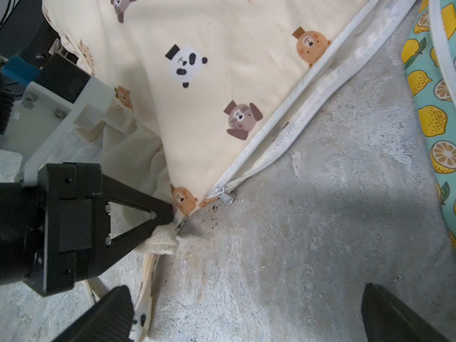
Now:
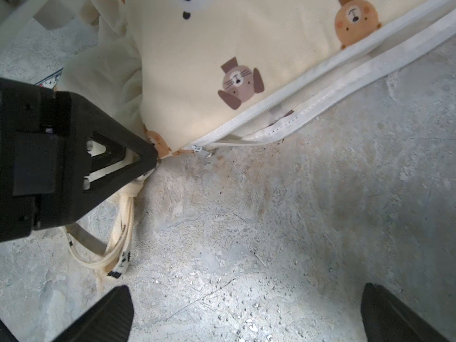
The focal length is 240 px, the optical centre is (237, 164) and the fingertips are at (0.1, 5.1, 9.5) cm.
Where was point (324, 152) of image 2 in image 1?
[249, 231]
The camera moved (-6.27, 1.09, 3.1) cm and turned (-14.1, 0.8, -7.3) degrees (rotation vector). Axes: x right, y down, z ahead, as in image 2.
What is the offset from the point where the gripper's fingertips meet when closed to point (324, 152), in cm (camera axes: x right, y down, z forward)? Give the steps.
Match in image 1: (249, 231)
Lens distortion: small
With the camera's turn undone = (249, 231) rotated by (14.1, -0.8, 7.3) degrees = (241, 171)
Disparity in x = 241 - 324 = -83 px
Pixels from centre = 241 - 237 = 4 px
Depth = (focal length * move right - pixels from centre * move ahead) / disparity = (240 * (-6.27) - 4 * 3.1) / (-83) = (-1504.8 - 12.4) / (-83) = -1517.2 / (-83) = 18.3 cm
Right of the camera = (x - centre x) * depth / focal length = (324 - 237) * 18.3 / 240 = 6.6 cm
Down from the camera = (y - centre y) * depth / focal length = (152 - 164) * 18.3 / 240 = -0.9 cm
From the fingertips = (right, down, depth) - fingertips = (6.6, -0.9, 18.3) - (0.1, 5.1, 9.5) = (6.5, -6.0, 8.8) cm
If I closed now, would that point be between the fingertips? no
